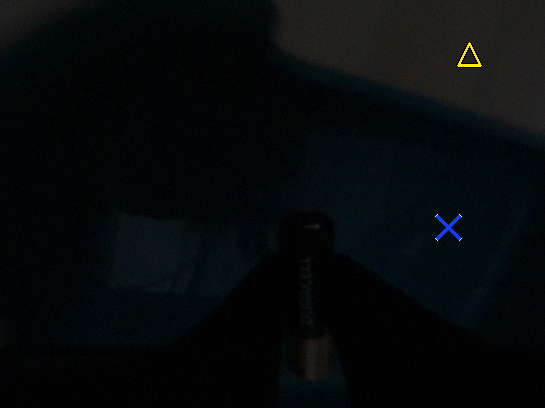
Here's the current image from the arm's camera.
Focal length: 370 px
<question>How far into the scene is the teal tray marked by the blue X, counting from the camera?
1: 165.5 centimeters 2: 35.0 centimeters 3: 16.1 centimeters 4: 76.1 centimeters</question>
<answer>3</answer>
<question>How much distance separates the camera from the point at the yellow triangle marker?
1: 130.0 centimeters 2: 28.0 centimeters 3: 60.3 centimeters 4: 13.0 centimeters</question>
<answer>4</answer>
